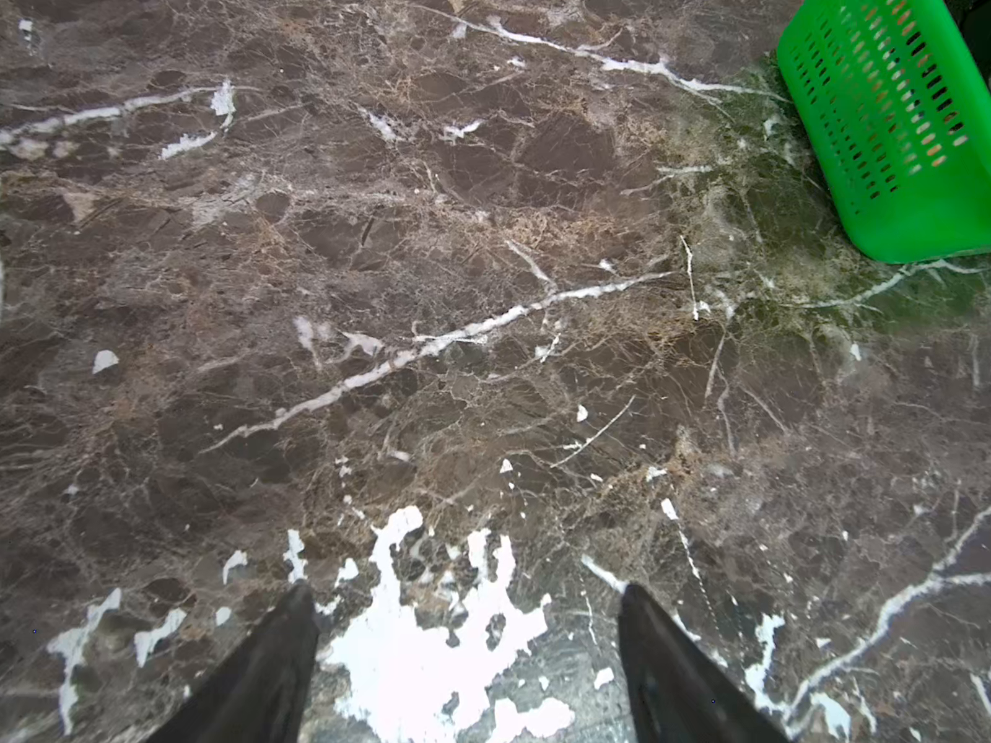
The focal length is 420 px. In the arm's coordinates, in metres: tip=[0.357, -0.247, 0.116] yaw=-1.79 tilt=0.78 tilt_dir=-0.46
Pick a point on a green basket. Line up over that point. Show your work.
Green basket: pixel (935, 187)
Where the gripper would land: (406, 556)
Gap right in the image ≈ 0.299 m
Gap up in the image ≈ 0.188 m
Image right, in the arm's axes = (cos(yaw), sin(yaw)) = (cos(-1.79), sin(-1.79)) = (-0.217, -0.976)
Image up, in the arm's axes = (-sin(yaw), cos(yaw)) = (0.976, -0.217)
Move = gap right × image right + gap up × image up = 0.299 × (-0.217, -0.976) + 0.188 × (0.976, -0.217) = (0.119, -0.333) m
Goal = tip + move = (0.357, -0.247) + (0.119, -0.333) = (0.476, -0.580) m
Length of the move = √(0.119² + (-0.333)²) = 0.354 m
Lined up before the move (within 0.02 m)? 0.354 ≥ 0.02, so no
